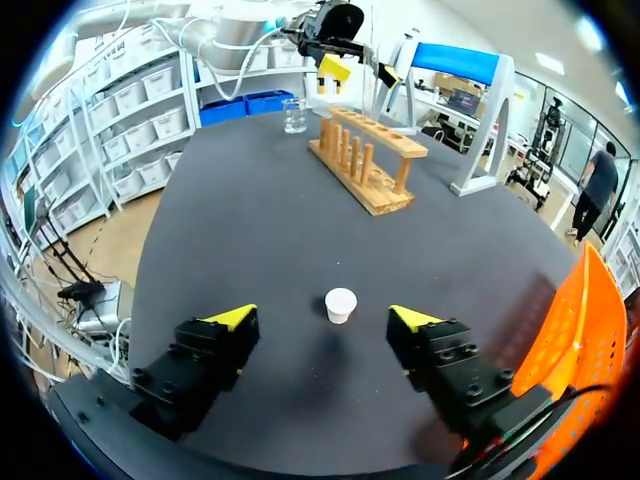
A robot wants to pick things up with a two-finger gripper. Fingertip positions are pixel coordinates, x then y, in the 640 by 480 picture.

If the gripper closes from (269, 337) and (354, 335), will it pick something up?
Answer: No

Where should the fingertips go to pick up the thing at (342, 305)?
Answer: [[312, 311], [364, 311]]

